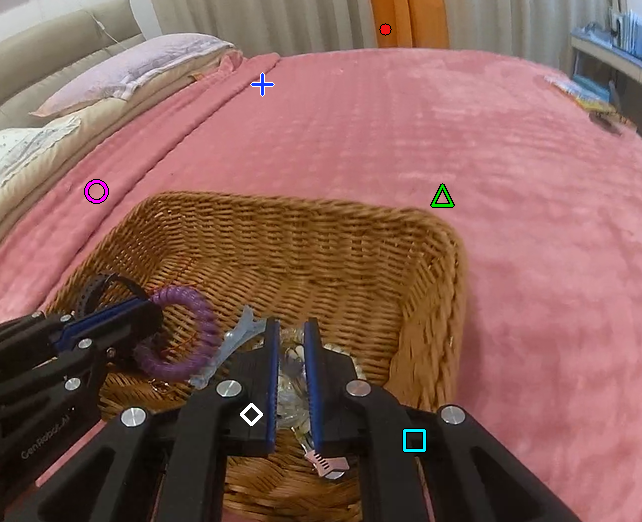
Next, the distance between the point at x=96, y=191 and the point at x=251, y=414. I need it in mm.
distance from the point at x=96, y=191 to the point at x=251, y=414 is roughly 536 millimetres
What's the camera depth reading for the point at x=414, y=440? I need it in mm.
The point at x=414, y=440 sits 64 millimetres from the camera.
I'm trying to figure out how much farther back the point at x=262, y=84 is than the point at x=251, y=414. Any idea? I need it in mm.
The distance from the camera to the point at x=262, y=84 exceeds that to the point at x=251, y=414 by 677 millimetres.
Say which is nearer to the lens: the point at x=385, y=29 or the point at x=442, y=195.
Looking at the point at x=385, y=29 and the point at x=442, y=195, the camera sits closer to the point at x=442, y=195.
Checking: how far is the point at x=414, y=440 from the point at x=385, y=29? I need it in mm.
The distance of the point at x=414, y=440 from the point at x=385, y=29 is about 1882 millimetres.
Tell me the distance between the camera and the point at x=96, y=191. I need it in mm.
The point at x=96, y=191 sits 421 millimetres from the camera.
